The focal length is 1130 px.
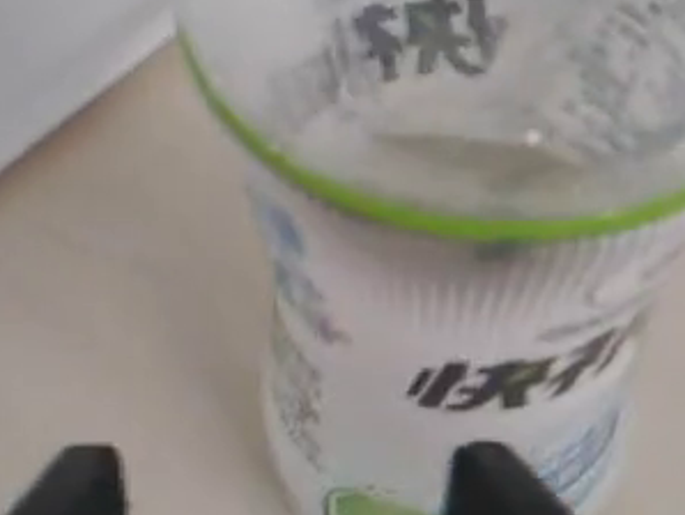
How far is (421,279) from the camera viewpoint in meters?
0.125

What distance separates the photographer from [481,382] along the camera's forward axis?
15.0cm

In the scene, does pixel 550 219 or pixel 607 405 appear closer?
pixel 550 219

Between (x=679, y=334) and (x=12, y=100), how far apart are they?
18.2 centimetres

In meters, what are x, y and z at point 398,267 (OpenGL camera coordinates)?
(0.006, -0.001, -0.123)

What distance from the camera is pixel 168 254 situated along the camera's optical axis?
277 millimetres

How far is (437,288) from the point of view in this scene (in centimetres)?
12.5

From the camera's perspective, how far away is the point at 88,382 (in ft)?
0.854

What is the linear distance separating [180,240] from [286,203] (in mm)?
157

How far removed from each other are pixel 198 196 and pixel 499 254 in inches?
6.96

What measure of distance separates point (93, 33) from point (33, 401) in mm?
112

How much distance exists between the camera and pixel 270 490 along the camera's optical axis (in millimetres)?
244

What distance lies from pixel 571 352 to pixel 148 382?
0.446 ft

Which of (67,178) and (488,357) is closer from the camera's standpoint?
(488,357)

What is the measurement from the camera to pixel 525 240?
0.114 meters

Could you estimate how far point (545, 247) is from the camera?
4.56 inches

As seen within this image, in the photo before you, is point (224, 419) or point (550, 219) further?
point (224, 419)

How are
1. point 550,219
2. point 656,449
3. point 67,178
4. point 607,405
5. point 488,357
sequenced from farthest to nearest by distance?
1. point 67,178
2. point 656,449
3. point 607,405
4. point 488,357
5. point 550,219

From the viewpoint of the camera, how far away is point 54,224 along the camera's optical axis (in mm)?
285

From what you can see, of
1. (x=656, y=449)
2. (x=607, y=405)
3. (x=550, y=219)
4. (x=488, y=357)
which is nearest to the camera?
(x=550, y=219)

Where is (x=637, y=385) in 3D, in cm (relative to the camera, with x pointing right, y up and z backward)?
(6.4, -2.8, -25.4)

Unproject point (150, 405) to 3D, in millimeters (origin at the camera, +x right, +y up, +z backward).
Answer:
(-43, -34, -256)
